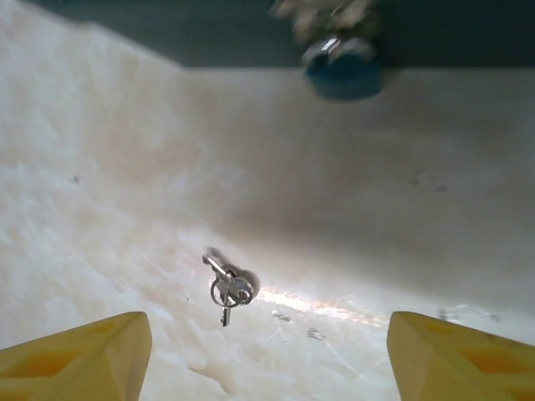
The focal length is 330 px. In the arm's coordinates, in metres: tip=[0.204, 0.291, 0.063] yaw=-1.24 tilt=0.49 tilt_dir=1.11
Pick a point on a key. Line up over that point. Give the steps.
Key: at (236, 289)
Going straight down, the gripper lands at: (312, 272)
Offset right in the image ≈ -0.036 m
Offset up in the image ≈ -0.011 m
Image right, in the arm's axes = (cos(yaw), sin(yaw)) = (cos(-1.24), sin(-1.24)) = (0.325, -0.946)
Image up, in the arm's axes = (-sin(yaw), cos(yaw)) = (0.946, 0.325)
Move = offset right * image right + offset up * image up = -0.036 * (0.325, -0.946) + (-0.011) * (0.946, 0.325) = (-0.022, 0.030) m
Goal = tip + move = (0.204, 0.291) + (-0.022, 0.030) = (0.182, 0.321) m
Length of the move = sqrt((-0.022)^2 + 0.030^2) = 0.037 m
Already lined up (within 0.02 m)? 0.037 >= 0.02, so no
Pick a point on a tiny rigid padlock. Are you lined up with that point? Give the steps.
Tiny rigid padlock: at (343, 68)
Going straight down, the gripper lands at: (312, 272)
Offset right in the image ≈ 0.016 m
Offset up in the image ≈ 0.076 m
Image right, in the arm's axes = (cos(yaw), sin(yaw)) = (cos(-1.24), sin(-1.24)) = (0.325, -0.946)
Image up, in the arm's axes = (-sin(yaw), cos(yaw)) = (0.946, 0.325)
Move = offset right * image right + offset up * image up = 0.016 * (0.325, -0.946) + 0.076 * (0.946, 0.325) = (0.077, 0.010) m
Goal = tip + move = (0.204, 0.291) + (0.077, 0.010) = (0.281, 0.301) m
Length of the move = sqrt(0.077^2 + 0.010^2) = 0.078 m
Lined up (within 0.02 m)? 0.078 >= 0.02, so no
